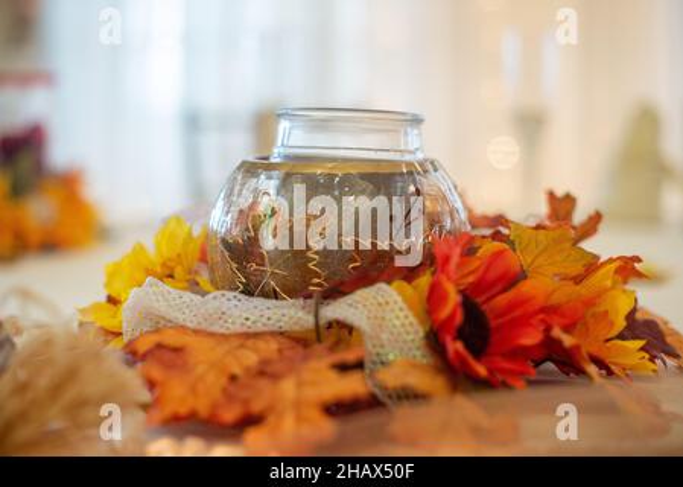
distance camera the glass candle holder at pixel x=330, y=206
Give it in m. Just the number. 0.956
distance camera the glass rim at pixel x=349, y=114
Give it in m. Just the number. 0.990
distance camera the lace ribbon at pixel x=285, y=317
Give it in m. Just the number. 0.934
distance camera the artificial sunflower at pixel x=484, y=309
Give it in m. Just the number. 0.917
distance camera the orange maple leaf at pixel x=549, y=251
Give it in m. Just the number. 0.983
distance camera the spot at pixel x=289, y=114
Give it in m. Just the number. 1.007
